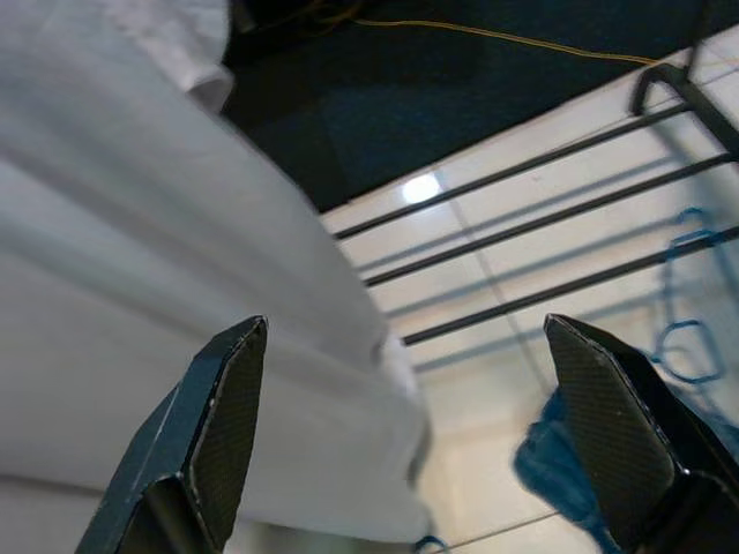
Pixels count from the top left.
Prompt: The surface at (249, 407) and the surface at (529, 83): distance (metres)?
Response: around 1.062 m

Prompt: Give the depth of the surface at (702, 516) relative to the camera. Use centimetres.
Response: around 6.7 cm

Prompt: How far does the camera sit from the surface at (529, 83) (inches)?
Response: around 39.1 in

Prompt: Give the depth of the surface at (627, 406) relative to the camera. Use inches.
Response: around 3.1 in

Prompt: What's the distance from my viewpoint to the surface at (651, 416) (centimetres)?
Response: around 7.4 cm

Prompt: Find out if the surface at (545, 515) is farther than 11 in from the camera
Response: yes

